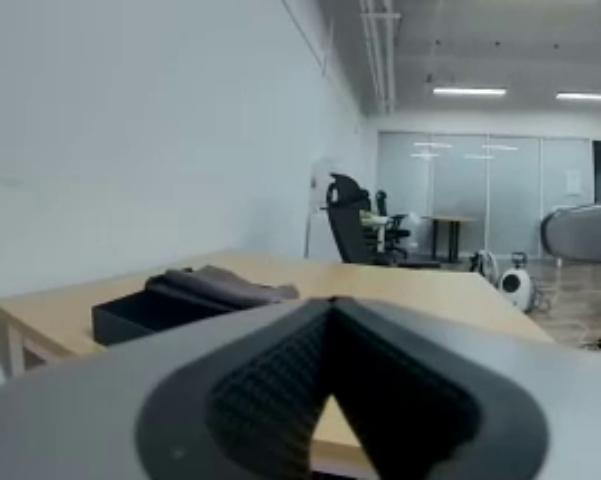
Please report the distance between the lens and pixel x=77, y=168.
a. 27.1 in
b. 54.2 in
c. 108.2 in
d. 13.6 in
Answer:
a.
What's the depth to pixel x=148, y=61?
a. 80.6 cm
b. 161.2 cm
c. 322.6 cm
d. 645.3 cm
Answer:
a.
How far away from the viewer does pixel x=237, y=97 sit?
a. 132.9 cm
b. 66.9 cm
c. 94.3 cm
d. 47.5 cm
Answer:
a.
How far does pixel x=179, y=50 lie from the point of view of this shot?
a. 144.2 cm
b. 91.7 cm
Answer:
b.
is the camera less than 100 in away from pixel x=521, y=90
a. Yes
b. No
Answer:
b.
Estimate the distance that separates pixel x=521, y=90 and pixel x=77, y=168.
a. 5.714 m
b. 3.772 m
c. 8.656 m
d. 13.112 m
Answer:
a.
